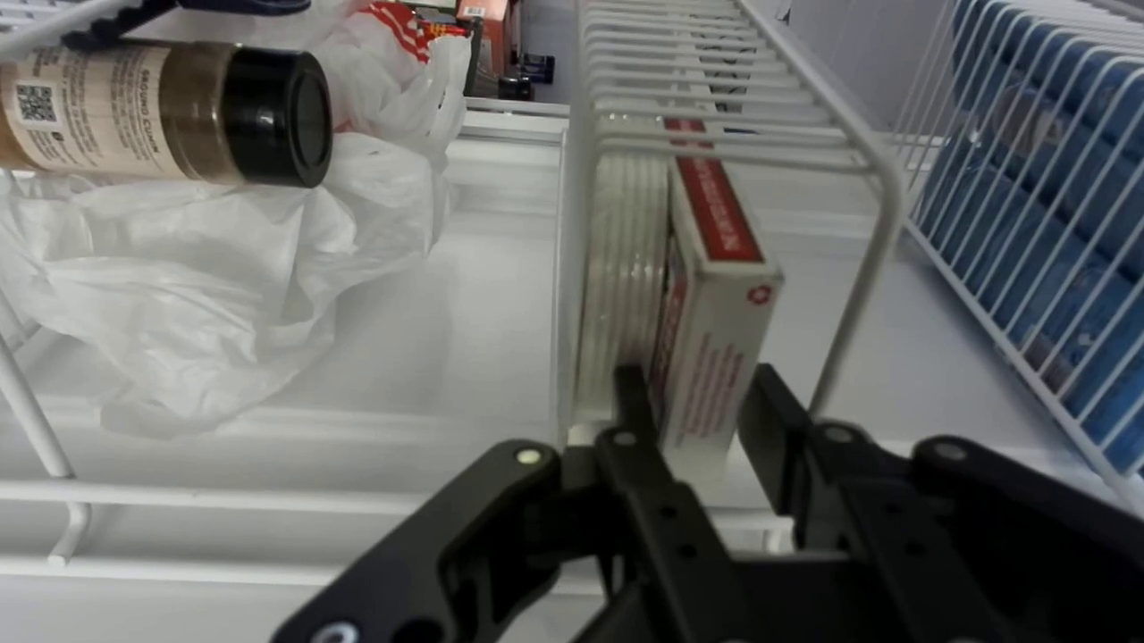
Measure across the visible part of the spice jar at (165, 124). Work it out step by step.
Real size ≈ 4.1 cm
Edges: (162, 177), (170, 43)
Size in the image = √((170 − 162)² + (177 − 43)²) = 134 px
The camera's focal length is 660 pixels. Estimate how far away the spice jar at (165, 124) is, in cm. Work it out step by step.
Depth = focal length × real size / size in the image = 660 × 4.1 / 134 = 20.2 cm
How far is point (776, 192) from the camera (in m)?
0.419
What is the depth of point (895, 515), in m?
0.095
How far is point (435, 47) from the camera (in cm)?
31.1
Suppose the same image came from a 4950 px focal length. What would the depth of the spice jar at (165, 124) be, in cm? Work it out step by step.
Depth = focal length × real size / size in the image = 4950 × 4.1 / 134 = 151.5 cm
